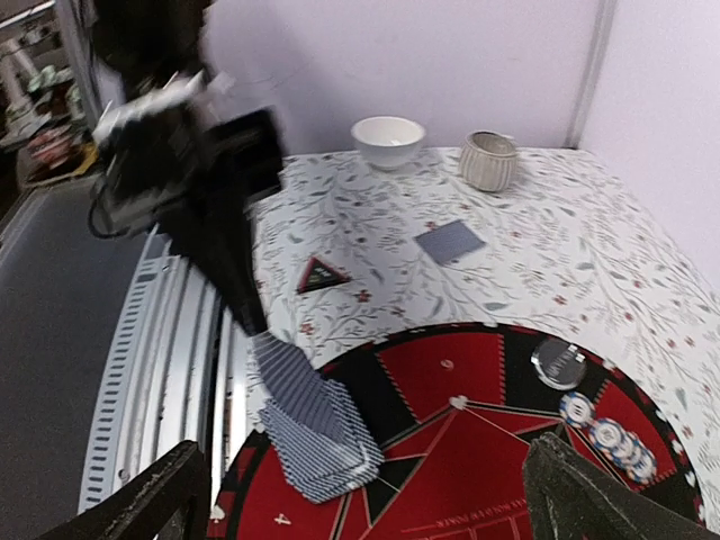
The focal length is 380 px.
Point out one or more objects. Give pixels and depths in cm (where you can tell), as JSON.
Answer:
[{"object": "loose card", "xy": [449, 241], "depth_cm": 51.2}, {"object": "white bowl", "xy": [388, 141]}, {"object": "ribbed cup", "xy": [487, 160], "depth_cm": 54.4}]

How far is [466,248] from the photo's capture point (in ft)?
1.653

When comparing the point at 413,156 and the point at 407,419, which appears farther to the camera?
the point at 413,156

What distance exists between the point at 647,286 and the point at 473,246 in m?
0.277

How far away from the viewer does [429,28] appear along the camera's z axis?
59.7cm

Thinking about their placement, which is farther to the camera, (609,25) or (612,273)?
(609,25)

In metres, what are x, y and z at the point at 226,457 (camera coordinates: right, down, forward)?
(-0.124, 0.174, 0.308)

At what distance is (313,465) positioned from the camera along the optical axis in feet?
0.939

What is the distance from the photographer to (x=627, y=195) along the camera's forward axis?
2.026 ft

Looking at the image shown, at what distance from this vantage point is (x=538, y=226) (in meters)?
0.540

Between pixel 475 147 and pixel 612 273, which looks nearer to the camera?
pixel 612 273

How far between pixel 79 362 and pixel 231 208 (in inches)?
14.44

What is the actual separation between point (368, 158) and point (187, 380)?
0.434 metres

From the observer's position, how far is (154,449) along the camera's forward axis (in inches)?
12.01

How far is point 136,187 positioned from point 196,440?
0.306 meters

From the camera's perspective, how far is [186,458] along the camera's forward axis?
0.084 metres

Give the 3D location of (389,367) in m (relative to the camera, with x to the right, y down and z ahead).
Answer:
(0.028, 0.100, 0.377)

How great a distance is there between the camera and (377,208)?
56.4cm
